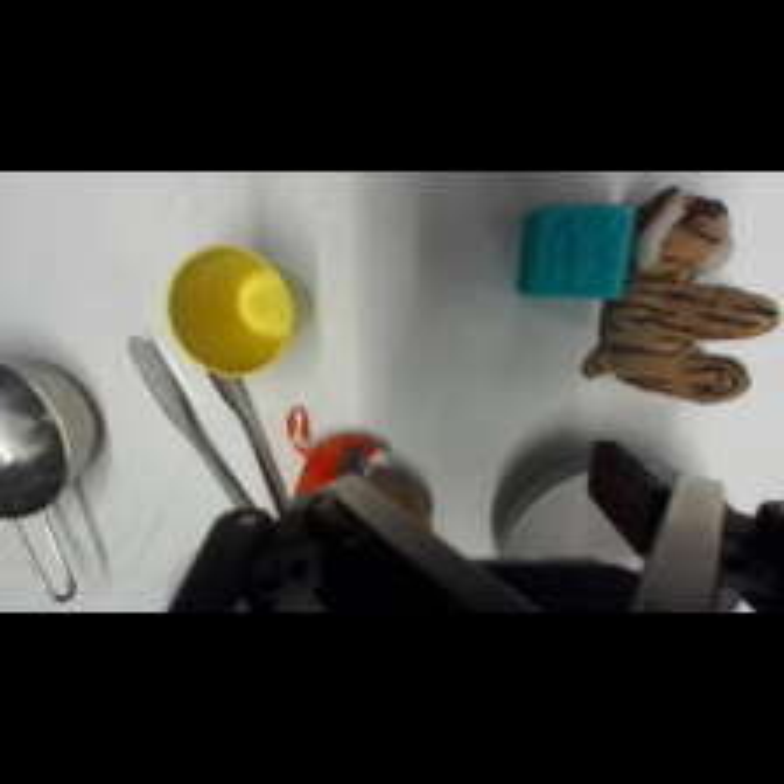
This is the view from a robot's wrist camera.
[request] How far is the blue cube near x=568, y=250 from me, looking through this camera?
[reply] Somewhere near 10.3 inches.
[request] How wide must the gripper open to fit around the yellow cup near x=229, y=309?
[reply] About 3.5 inches, judging by the image.
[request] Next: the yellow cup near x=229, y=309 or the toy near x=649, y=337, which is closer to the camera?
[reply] Going with the toy.
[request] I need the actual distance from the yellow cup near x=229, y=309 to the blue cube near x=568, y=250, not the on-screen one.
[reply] That's roughly 9.4 inches.
